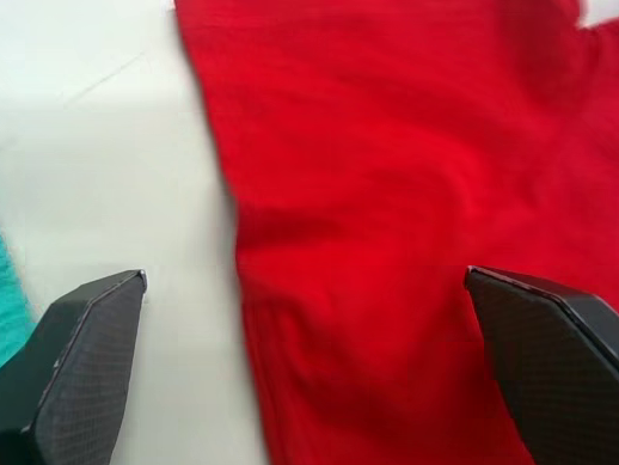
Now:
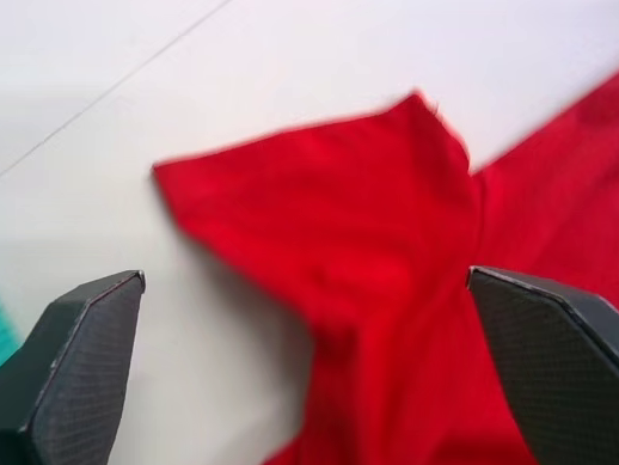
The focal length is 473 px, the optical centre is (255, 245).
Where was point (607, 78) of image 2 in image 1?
out of view
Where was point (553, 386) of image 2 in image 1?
on the gripper
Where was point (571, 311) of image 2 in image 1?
on the gripper
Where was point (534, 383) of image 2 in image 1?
on the gripper
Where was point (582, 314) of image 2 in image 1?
on the gripper
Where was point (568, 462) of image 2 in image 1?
on the gripper
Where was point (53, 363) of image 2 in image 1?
on the gripper
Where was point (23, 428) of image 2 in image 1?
on the gripper
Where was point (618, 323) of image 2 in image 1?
on the gripper
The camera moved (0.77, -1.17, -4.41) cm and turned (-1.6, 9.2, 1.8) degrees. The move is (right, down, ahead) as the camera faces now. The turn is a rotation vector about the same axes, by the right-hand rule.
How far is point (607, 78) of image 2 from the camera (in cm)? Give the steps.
In image 1: out of view, so can't triangulate
Estimated depth: about 23.3 cm
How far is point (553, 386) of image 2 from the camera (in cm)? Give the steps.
In image 1: it moves with the camera, so can't triangulate
Estimated depth: about 7.1 cm
